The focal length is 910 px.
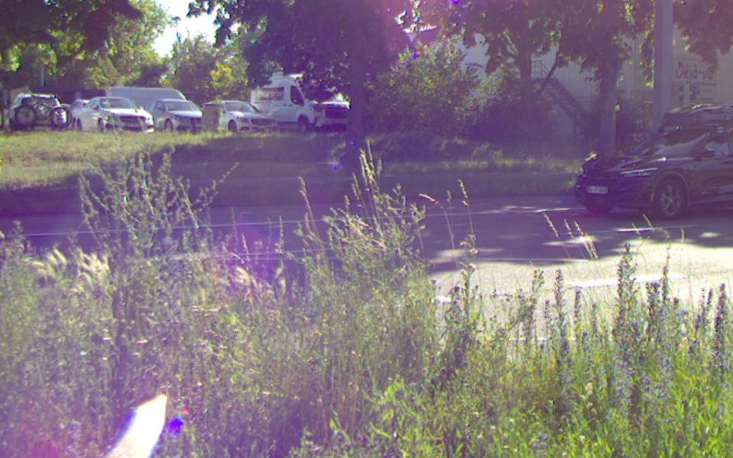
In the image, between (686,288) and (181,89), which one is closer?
(686,288)

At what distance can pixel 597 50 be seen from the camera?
30174 mm

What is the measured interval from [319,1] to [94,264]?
15.3m

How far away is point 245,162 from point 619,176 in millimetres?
10943

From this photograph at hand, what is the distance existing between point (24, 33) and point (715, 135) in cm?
1552

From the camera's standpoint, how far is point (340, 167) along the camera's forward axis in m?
21.5

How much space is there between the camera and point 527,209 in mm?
16106

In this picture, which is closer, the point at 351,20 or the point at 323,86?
the point at 351,20

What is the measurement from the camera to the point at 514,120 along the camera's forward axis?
3744 cm

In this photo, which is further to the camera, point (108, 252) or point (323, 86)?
point (323, 86)

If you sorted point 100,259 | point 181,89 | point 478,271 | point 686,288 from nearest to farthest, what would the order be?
point 686,288, point 478,271, point 100,259, point 181,89

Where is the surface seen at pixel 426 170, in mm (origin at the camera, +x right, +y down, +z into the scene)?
(1507, -1412, 22849)

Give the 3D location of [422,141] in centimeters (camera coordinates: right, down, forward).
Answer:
(203, -303, 3259)

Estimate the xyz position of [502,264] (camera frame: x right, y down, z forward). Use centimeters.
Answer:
(143, 35, 967)

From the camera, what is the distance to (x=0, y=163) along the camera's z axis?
21.1m

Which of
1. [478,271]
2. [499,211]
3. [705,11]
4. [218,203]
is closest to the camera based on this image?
[478,271]

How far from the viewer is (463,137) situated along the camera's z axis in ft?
112

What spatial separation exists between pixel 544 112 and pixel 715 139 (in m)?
22.0

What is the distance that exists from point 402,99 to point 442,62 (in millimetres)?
2466

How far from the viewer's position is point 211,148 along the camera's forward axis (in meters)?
28.3

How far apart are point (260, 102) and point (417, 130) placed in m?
7.92

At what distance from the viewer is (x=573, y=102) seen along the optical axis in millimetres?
44989

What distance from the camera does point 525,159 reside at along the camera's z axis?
92.6 feet
